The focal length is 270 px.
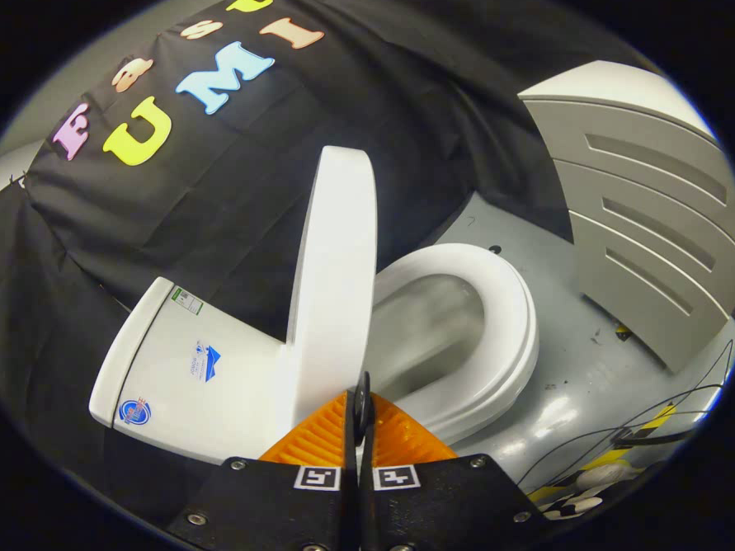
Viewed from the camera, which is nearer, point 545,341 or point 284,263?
point 545,341

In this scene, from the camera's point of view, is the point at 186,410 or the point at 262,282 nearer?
the point at 186,410

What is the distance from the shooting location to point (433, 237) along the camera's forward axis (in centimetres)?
122.0

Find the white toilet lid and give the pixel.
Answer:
[334,289]

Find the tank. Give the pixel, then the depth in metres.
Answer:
(190, 371), 0.354 metres

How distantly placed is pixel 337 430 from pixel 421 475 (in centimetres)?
4.7

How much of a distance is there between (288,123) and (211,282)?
2.728 feet

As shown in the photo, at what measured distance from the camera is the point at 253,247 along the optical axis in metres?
1.050

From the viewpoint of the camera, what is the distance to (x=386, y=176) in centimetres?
109.5

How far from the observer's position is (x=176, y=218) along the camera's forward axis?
884 millimetres

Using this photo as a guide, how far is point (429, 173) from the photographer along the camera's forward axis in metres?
1.152

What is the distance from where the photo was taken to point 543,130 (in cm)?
25.3

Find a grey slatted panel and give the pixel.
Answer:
(643, 222)

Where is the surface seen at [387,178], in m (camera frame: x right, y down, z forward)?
(0.087, -0.481, 1.100)

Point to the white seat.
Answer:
[511,305]

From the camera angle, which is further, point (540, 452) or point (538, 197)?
point (538, 197)

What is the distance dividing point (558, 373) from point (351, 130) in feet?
3.867

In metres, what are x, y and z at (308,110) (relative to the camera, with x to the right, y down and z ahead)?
(-0.232, -0.773, 0.884)

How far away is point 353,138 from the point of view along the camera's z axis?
98.8cm

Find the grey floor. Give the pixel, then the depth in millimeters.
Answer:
(569, 388), 419 millimeters

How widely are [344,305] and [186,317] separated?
0.457 meters

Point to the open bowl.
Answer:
[429,321]

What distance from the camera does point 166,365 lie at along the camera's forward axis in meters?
0.324
